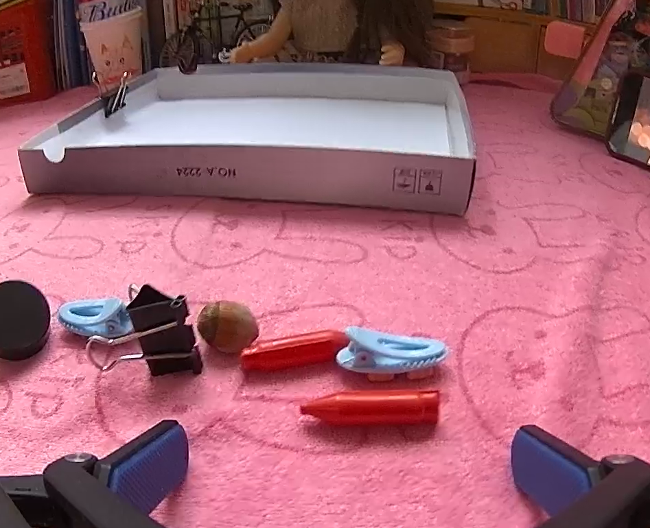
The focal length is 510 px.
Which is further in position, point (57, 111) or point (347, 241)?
point (57, 111)

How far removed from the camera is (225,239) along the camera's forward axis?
0.877ft

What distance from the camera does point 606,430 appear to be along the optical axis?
6.13 inches

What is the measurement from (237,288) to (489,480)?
13.9 centimetres

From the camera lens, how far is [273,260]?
9.80 inches

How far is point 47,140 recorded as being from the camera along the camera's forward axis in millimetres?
337

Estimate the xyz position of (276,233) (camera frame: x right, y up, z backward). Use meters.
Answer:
(-0.025, 0.016, -0.271)

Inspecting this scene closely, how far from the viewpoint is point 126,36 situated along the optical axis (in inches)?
21.15

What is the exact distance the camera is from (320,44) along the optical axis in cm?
51.8

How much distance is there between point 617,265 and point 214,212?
0.227 m

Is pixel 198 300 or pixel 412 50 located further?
pixel 412 50

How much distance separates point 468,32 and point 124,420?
0.524 m

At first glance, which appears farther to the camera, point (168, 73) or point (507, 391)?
point (168, 73)

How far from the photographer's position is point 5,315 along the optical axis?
18.5 centimetres

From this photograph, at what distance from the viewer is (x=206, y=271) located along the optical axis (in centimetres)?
24.3

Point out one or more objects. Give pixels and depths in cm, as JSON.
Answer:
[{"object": "brown nut", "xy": [225, 328], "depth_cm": 18.8}, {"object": "blue clip", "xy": [90, 315], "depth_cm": 20.1}, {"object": "white open box", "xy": [250, 177], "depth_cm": 29.2}, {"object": "black binder clip", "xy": [160, 331], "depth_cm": 17.6}]

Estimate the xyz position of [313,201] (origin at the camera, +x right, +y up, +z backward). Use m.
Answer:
(-0.007, 0.036, -0.295)

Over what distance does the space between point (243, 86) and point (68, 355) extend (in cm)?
36.6
